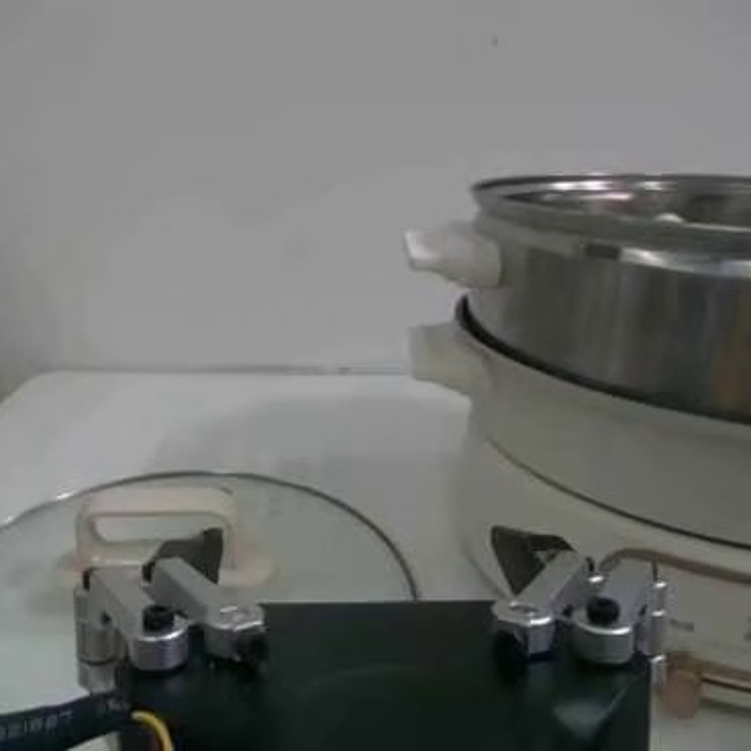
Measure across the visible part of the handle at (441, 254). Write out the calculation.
True size ~ 4.7 cm
Edge pixels: (407, 254), (501, 254)
Size in pixels = 501 - 407 = 94 px
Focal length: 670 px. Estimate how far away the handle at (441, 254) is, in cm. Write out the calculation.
Depth = focal length * true size / size in pixels = 670 * 4.7 / 94 = 33.5 cm
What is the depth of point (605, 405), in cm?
28.8
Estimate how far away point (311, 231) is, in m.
0.672
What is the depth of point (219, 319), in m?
0.706
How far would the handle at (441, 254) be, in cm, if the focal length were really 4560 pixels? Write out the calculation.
Depth = focal length * true size / size in pixels = 4560 * 4.7 / 94 = 228.0 cm
